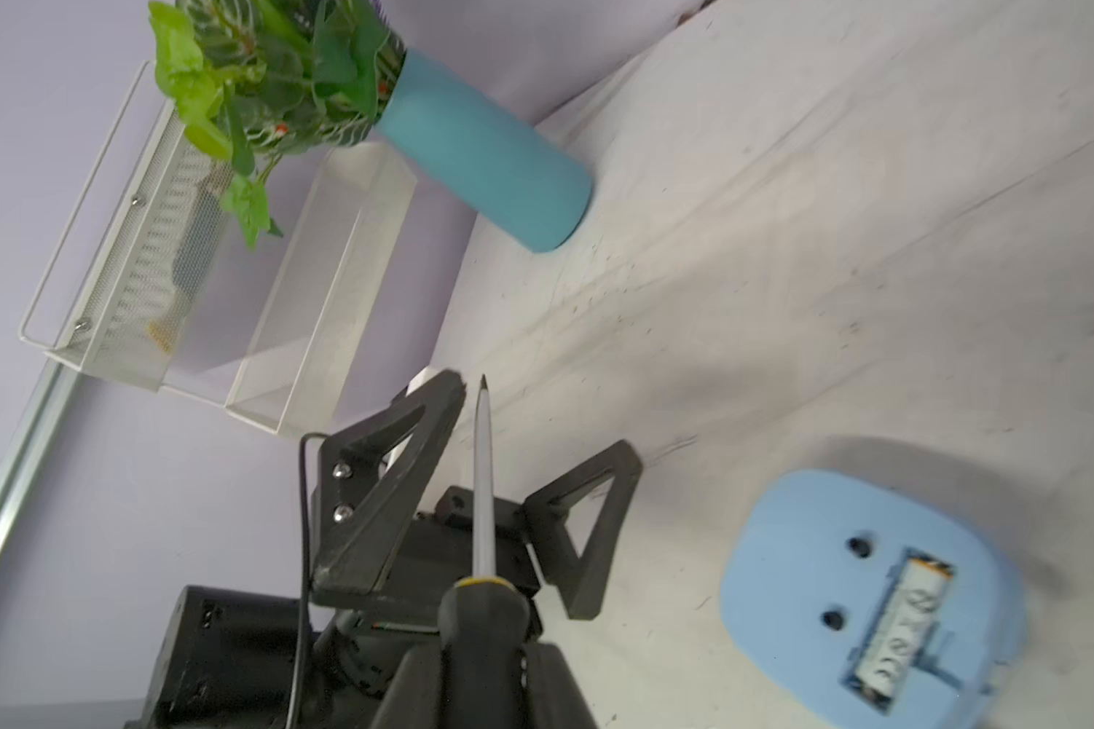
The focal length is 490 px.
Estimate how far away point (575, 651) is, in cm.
34.6
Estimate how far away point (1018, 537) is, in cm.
19.2
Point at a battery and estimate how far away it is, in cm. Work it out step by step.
Location: (904, 630)
Endpoints: (867, 698), (935, 560)
Apparent size = √((935 - 867)² + (698 - 560)²) = 154 px
Physical size ≈ 5.5 cm
Depth = focal length · physical size / apparent size = 490 · 5.5 / 154 = 17.5 cm
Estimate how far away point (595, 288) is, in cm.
45.7
